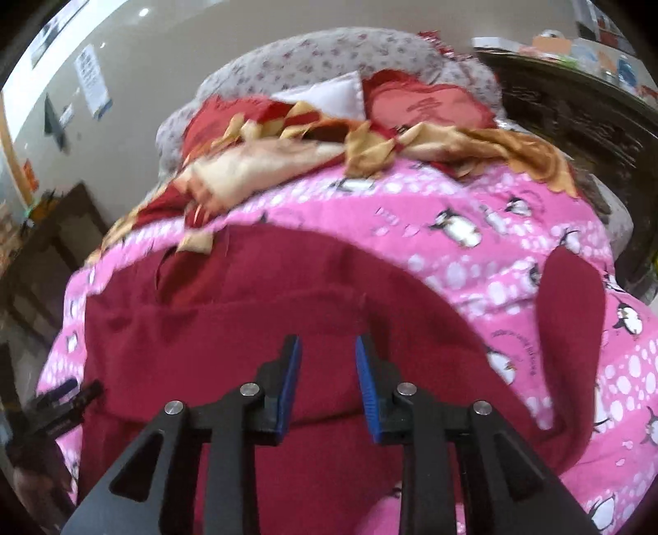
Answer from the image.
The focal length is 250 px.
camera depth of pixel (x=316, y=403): 14.4 cm
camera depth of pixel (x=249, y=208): 28.6 cm
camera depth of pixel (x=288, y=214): 25.5 cm
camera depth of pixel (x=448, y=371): 13.7 cm
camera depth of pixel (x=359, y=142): 31.2 cm
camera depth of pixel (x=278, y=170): 30.1 cm
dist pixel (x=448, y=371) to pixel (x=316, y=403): 8.4 cm
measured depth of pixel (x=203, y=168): 29.9 cm
